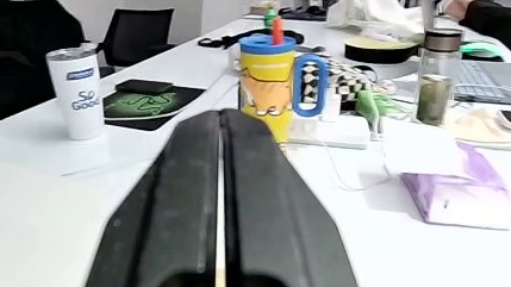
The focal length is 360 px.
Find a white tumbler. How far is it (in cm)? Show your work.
Position in the image: (74, 67)
Edges: (70, 49), (90, 139)
Apparent size = sqrt((90 - 70)**2 + (139 - 49)**2) = 92 px
True size ~ 17.8 cm
Distance from the camera = focal length * true size / apparent size = 360 * 17.8 / 92 = 69.7 cm
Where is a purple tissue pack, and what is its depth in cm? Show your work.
Position in the image: (475, 200)
Edges: (424, 219), (500, 176)
Apparent size = sqrt((500 - 424)**2 + (219 - 176)**2) = 87 px
True size ~ 10.5 cm
Distance from the camera = focal length * true size / apparent size = 360 * 10.5 / 87 = 43.4 cm
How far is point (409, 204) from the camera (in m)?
0.50
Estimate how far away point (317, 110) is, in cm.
56.5
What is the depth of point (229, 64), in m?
1.10
